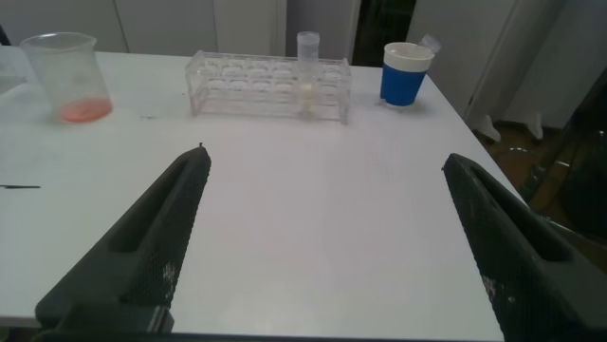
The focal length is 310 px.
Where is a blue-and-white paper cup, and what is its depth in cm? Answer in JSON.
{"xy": [408, 57], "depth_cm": 46.0}
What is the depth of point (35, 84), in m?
0.526
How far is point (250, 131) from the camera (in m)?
0.446
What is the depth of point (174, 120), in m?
0.461
